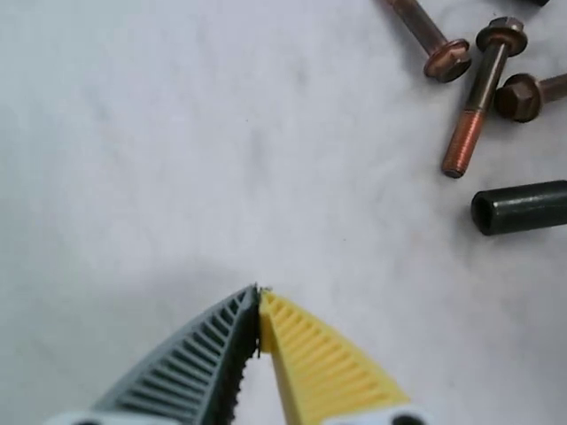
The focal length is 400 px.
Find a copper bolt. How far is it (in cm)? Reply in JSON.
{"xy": [520, 99], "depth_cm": 15.9}
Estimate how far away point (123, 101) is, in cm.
18.0
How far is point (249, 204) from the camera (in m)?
0.164
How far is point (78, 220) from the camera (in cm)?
16.8
